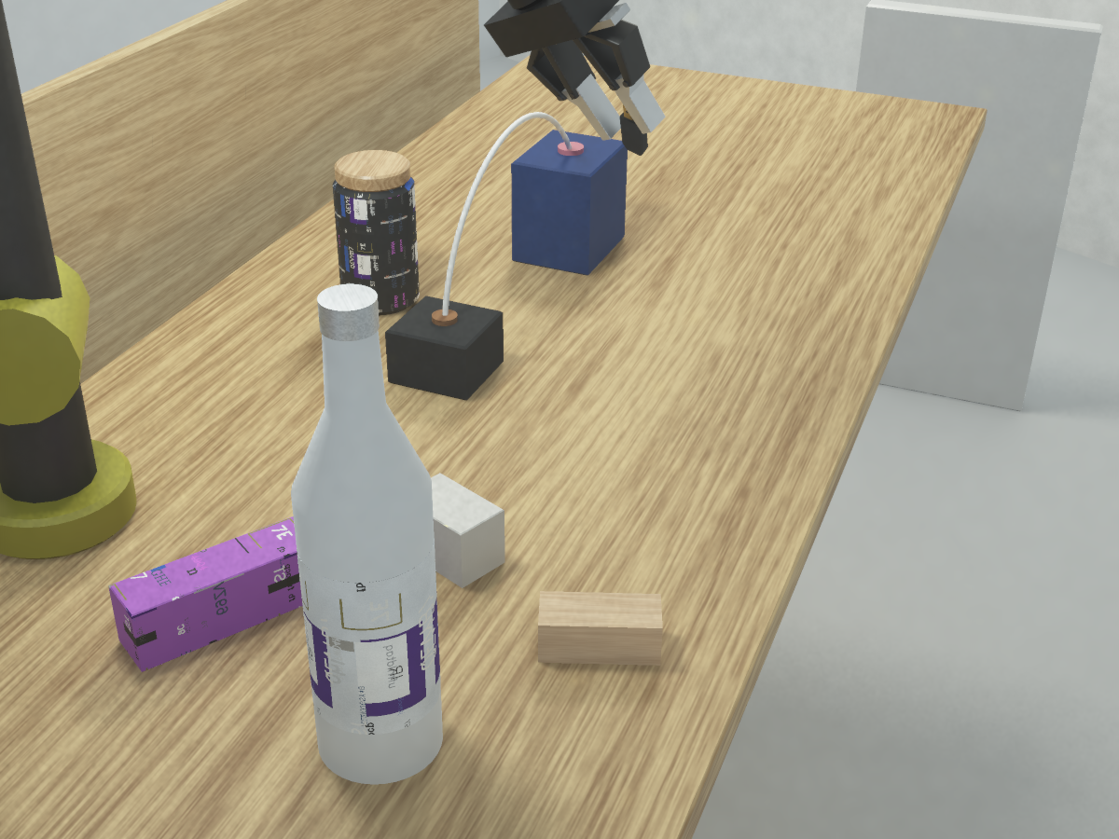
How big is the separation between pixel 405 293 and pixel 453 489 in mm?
371

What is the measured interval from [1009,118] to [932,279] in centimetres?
33.8

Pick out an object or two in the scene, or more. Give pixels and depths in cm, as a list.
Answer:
- USB stick (632, 134): 100.3 cm
- jar (378, 226): 129.5 cm

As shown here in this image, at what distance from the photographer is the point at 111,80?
133.9cm

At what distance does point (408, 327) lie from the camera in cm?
121.7

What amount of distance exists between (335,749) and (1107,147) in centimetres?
288.2

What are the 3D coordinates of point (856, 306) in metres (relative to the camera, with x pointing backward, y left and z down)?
(-1.375, -0.286, -0.109)

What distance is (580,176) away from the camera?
1373 millimetres

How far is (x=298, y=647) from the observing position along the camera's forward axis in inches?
37.21

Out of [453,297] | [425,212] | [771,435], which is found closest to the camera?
[771,435]

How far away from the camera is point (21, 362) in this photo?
3.111 ft

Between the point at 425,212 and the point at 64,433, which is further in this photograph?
the point at 425,212

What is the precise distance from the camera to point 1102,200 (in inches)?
129.69

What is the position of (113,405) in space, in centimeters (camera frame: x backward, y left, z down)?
(-120.5, 37.6, -1.2)

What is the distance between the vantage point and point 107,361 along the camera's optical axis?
1.42 metres

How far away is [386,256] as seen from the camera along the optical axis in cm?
131.3

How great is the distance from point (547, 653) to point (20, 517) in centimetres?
38.8

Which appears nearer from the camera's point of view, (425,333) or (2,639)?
(2,639)
